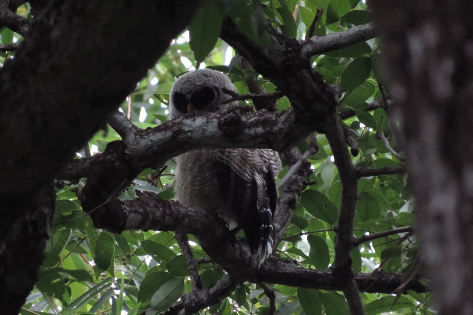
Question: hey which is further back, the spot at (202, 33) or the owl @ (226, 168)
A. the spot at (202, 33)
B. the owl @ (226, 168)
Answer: B.

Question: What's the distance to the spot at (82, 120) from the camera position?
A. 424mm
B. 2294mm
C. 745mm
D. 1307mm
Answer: C.

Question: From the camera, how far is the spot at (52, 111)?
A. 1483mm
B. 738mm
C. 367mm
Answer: B.

